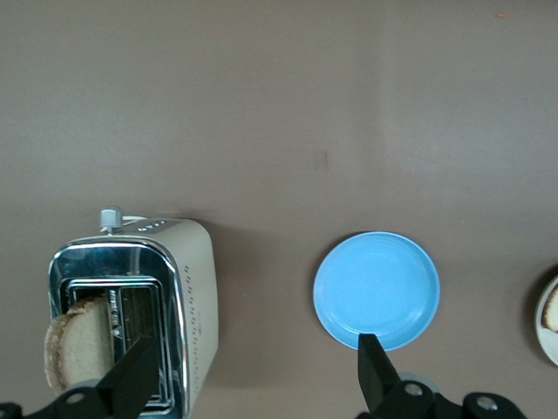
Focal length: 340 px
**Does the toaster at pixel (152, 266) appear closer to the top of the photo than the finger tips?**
Yes.

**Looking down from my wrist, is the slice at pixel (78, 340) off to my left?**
yes

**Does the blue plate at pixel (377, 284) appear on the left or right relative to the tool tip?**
Should be right.

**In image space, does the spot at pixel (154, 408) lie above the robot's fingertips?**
No.

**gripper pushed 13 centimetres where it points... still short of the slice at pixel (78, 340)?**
yes

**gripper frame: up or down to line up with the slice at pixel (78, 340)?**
You'd move down.

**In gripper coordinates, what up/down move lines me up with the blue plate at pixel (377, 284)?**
It's 8.6 centimetres down.

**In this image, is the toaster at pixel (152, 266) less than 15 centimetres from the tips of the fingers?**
no

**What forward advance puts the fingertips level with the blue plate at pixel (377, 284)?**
The blue plate at pixel (377, 284): 38.0 centimetres.

